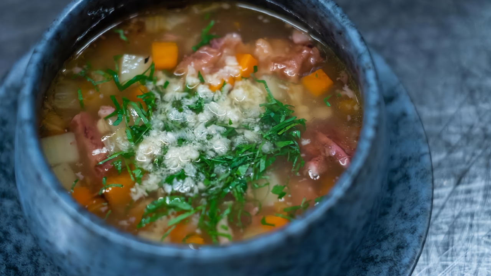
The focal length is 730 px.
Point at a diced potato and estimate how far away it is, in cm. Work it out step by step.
Position in the image: (60, 148)
Edges: (41, 147), (78, 150)
Size in the image = √((78 - 41)² + (150 - 147)²) = 37 px
Physical size ≈ 1.2 cm
Depth = focal length · physical size / size in the image = 730 · 1.2 / 37 = 23.7 cm
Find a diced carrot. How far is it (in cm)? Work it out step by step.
Position in the image: (119, 192)
Edges: (114, 207), (124, 173)
Size in the image = √((124 - 114)² + (207 - 173)²) = 35 px
Physical size ≈ 1.2 cm
Depth = focal length · physical size / size in the image = 730 · 1.2 / 35 = 25.0 cm
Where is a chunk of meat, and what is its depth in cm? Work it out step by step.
Position in the image: (211, 55)
Edges: (175, 74), (241, 38)
Size in the image = √((241 - 175)² + (74 - 38)²) = 75 px
Physical size ≈ 2.8 cm
Depth = focal length · physical size / size in the image = 730 · 2.8 / 75 = 27.3 cm
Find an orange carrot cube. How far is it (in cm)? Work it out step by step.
Position in the image: (317, 82)
Edges: (302, 83), (333, 82)
Size in the image = √((333 - 302)² + (83 - 82)²) = 31 px
Physical size ≈ 1.1 cm
Depth = focal length · physical size / size in the image = 730 · 1.1 / 31 = 25.9 cm
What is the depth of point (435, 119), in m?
0.326
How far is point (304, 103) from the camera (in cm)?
26.4
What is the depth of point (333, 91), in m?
0.261
